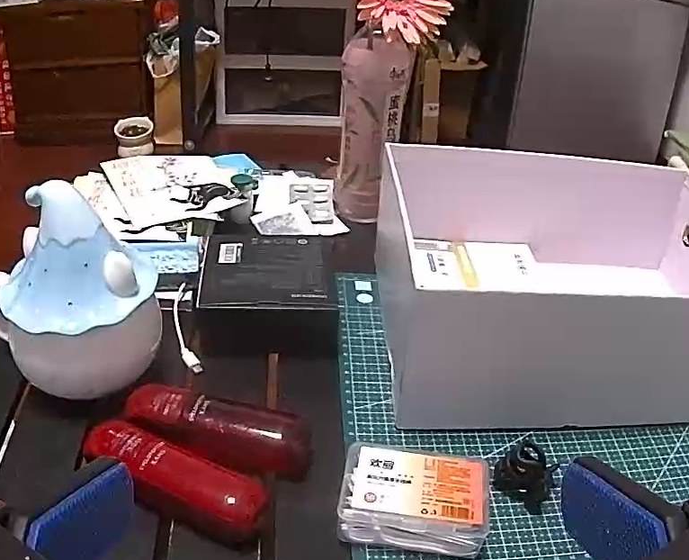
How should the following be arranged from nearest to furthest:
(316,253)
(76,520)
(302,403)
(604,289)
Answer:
(76,520)
(302,403)
(316,253)
(604,289)

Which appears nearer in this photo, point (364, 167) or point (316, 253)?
point (316, 253)

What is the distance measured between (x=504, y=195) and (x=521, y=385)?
8.42 inches

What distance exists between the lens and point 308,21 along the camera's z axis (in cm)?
208.5

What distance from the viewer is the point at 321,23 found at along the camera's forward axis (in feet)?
6.857

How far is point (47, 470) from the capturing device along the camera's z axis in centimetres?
38.3

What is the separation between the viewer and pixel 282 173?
732 millimetres

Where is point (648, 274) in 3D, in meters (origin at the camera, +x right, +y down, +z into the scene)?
(0.298, -0.008, 0.613)

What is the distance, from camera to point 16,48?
1870mm

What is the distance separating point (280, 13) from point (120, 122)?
2.037 ft

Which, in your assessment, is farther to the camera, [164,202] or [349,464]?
[164,202]

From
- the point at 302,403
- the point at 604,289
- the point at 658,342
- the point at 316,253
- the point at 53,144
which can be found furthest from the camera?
the point at 53,144

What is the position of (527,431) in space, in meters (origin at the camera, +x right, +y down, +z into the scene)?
(0.125, 0.103, 0.437)

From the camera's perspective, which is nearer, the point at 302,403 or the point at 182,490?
the point at 182,490

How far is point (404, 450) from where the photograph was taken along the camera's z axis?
380 millimetres

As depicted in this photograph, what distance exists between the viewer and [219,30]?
6.747 ft

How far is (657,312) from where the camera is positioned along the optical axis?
38.7 centimetres

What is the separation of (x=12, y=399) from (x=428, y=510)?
0.297 meters

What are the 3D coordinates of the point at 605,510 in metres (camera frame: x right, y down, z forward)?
(0.051, 0.044, 0.118)

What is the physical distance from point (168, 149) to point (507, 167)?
5.390 ft

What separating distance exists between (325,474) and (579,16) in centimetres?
171.9

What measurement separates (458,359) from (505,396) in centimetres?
4.7

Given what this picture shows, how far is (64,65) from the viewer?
1.907 m
